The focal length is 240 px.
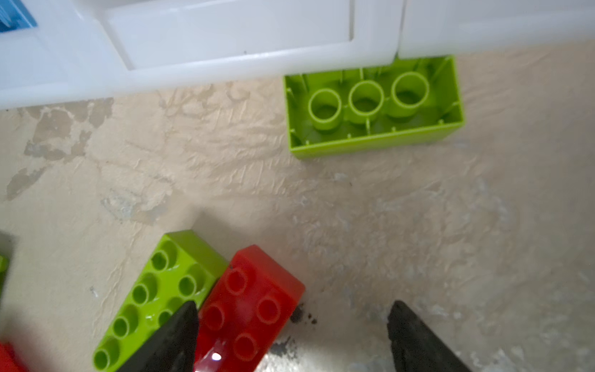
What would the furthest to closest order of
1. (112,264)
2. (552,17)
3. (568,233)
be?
1. (112,264)
2. (568,233)
3. (552,17)

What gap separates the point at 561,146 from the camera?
0.100 meters

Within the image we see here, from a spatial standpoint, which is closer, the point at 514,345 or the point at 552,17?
the point at 552,17

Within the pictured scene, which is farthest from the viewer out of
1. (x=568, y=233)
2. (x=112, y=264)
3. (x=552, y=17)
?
(x=112, y=264)

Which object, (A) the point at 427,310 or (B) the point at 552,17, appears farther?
(A) the point at 427,310

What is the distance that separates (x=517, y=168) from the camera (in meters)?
0.102

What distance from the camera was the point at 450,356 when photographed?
2.72 inches

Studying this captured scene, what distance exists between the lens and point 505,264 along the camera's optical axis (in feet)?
0.328

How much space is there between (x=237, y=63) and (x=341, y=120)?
0.150ft

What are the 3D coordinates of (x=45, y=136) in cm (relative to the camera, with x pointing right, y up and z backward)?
(-15.9, 2.9, -15.0)

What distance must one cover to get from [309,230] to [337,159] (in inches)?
1.33

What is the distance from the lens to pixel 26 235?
14.6 cm

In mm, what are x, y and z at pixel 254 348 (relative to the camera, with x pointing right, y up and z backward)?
(-16, -57, -92)

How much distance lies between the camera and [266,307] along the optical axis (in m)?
0.095

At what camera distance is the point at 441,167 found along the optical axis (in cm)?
10.7

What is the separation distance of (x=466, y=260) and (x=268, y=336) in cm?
8.6

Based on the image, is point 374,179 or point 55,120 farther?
point 55,120

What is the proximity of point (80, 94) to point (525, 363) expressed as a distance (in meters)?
0.217

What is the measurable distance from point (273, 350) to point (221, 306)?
0.037 metres

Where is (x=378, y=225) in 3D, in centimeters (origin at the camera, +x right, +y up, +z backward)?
(3.6, -1.7, -11.0)

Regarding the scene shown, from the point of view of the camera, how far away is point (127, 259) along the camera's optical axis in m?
0.132

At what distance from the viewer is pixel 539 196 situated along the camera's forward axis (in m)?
0.100

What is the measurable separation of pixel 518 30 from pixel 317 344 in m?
0.132
